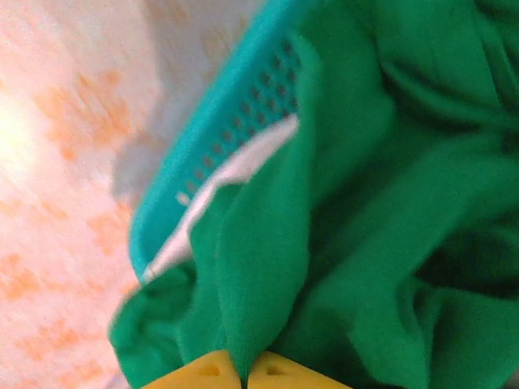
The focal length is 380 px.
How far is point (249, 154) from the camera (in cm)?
24.1
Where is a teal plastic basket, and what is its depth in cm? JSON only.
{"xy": [252, 95], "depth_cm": 22.7}
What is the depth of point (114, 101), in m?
0.208
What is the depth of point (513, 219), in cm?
15.1
